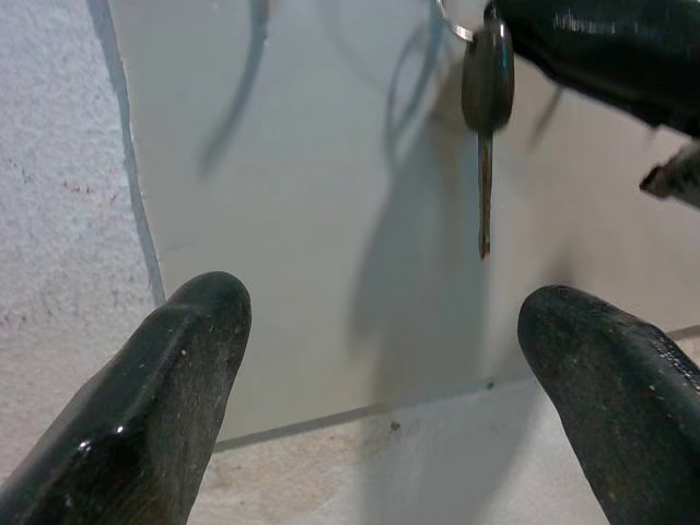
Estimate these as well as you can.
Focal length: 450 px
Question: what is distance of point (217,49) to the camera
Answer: Around 5.4 in.

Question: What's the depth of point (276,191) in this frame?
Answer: Close to 6.2 in.

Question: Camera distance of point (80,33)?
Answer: I'd estimate 5.1 in.

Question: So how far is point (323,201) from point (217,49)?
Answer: Close to 2.4 in.

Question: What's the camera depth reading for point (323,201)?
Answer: It's 6.4 in away.

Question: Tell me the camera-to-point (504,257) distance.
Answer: Somewhere near 7.8 in.

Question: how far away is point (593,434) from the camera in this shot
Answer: I'd say 3.0 in.

